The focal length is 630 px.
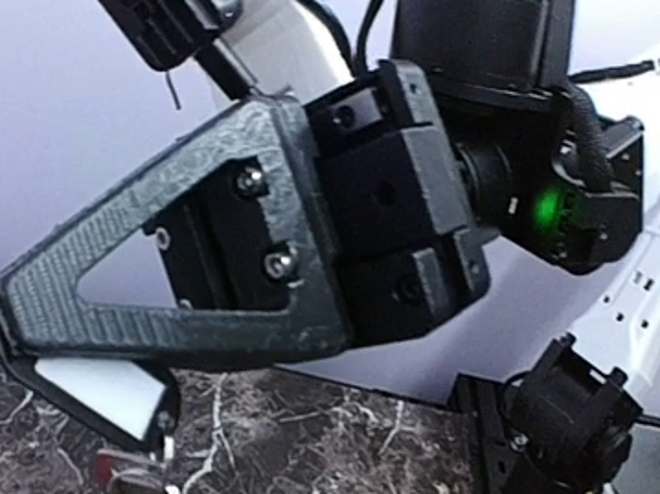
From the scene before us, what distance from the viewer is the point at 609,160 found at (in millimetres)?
253

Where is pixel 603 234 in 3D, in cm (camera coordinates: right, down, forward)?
(11.5, -0.7, 25.0)

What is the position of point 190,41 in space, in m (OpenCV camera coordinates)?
(-0.037, -0.058, 0.166)

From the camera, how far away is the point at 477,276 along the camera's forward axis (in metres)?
0.15

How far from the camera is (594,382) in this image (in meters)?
0.39

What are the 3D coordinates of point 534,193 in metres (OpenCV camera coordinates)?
(0.083, -0.022, 0.249)

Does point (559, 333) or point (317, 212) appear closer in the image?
point (317, 212)

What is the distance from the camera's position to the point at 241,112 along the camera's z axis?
146 millimetres

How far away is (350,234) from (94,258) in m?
0.06

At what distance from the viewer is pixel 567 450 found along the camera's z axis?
383 mm

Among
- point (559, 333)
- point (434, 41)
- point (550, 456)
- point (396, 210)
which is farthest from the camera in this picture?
point (559, 333)

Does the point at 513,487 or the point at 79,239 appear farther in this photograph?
the point at 513,487

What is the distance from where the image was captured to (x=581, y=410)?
1.260 ft

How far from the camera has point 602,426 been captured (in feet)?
1.23

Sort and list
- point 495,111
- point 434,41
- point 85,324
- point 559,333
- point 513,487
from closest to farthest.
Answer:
point 85,324, point 434,41, point 495,111, point 513,487, point 559,333

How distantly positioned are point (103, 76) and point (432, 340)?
0.43 m

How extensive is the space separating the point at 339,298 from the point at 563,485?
13.58 inches

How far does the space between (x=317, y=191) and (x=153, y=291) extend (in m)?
0.52

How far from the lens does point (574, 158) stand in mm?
248

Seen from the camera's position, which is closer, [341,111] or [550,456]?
[341,111]

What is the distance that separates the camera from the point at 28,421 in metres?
0.44

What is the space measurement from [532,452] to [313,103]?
1.162ft

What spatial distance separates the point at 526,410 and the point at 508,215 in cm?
21.4
